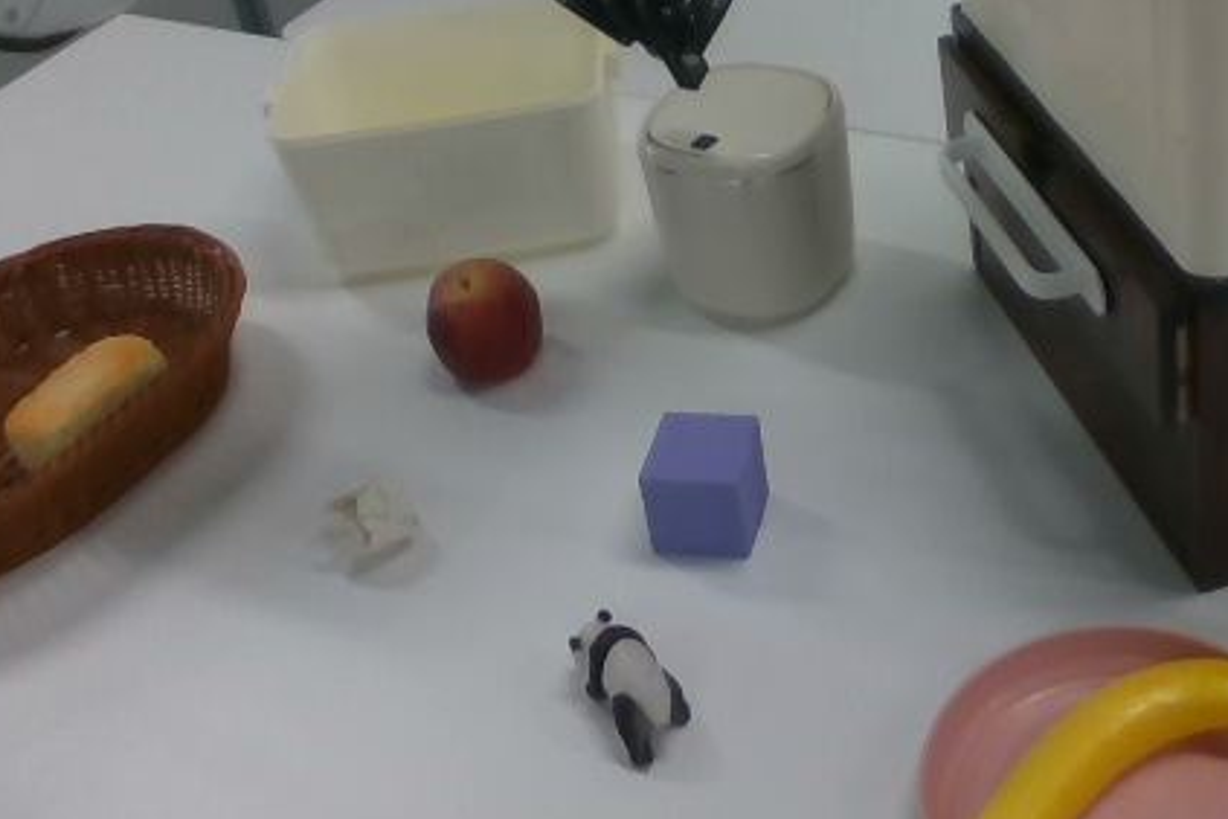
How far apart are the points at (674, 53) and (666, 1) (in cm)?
5.3
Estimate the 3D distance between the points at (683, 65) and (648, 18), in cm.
5.7
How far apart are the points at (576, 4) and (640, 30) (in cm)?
4.6
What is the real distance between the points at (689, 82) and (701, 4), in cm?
8.6
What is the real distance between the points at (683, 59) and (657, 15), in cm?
5.8
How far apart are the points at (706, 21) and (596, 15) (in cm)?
8.5
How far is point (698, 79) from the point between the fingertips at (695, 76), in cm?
1.4
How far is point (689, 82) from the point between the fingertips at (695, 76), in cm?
1.5
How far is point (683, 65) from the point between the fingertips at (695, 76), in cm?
2.7
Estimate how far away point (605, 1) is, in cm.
107.1
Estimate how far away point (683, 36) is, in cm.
109.5
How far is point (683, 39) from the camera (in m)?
1.098
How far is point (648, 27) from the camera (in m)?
1.082
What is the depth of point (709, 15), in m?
1.051
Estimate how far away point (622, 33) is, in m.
1.110
